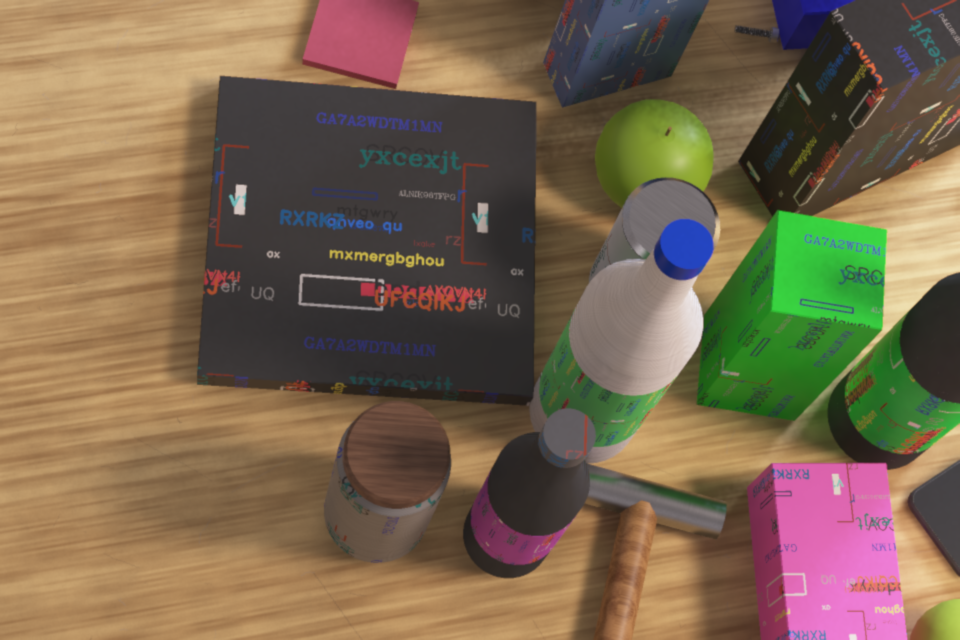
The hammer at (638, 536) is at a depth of 4.2 ft.
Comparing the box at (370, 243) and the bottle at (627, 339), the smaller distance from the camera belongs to the bottle.
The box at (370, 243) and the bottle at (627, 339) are 0.9 ft apart.
